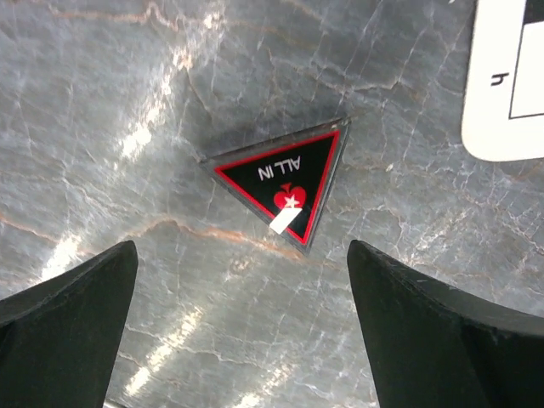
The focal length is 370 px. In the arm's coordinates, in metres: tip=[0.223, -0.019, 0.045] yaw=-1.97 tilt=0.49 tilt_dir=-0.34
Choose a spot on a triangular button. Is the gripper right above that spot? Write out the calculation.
Triangular button: at (276, 173)
Going straight down, the gripper lands at: (244, 213)
Offset right in the image ~ 0.015 m
Offset up in the image ~ 0.023 m
Image right, in the arm's axes = (cos(yaw), sin(yaw)) = (cos(-1.97), sin(-1.97)) = (-0.389, -0.921)
Image up, in the arm's axes = (-sin(yaw), cos(yaw)) = (0.921, -0.389)
Move = offset right * image right + offset up * image up = 0.015 * (-0.389, -0.921) + 0.023 * (0.921, -0.389) = (0.015, -0.023) m
Target = tip + move = (0.223, -0.019) + (0.015, -0.023) = (0.238, -0.042) m
Length of the move = sqrt(0.015**2 + (-0.023)**2) = 0.027 m
Lined up (within 0.02 m)? 0.027 >= 0.02, so no
